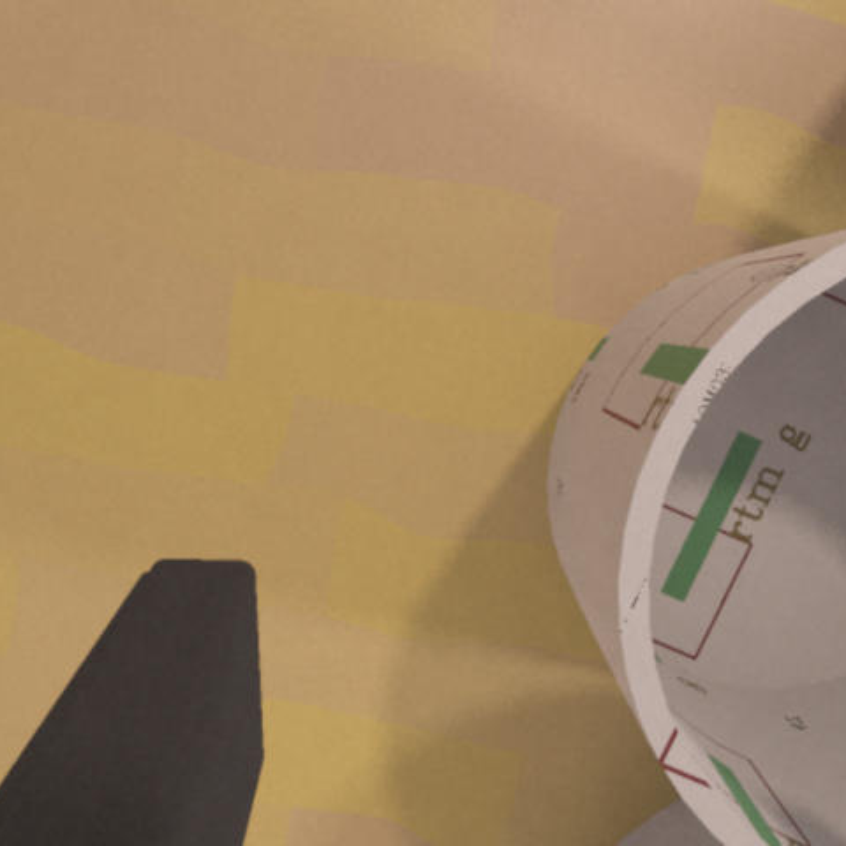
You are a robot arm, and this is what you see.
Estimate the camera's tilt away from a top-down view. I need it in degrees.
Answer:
Around 7°.
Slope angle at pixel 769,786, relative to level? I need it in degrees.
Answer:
Around 88°.
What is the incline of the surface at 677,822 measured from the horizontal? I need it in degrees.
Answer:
Around 80°.
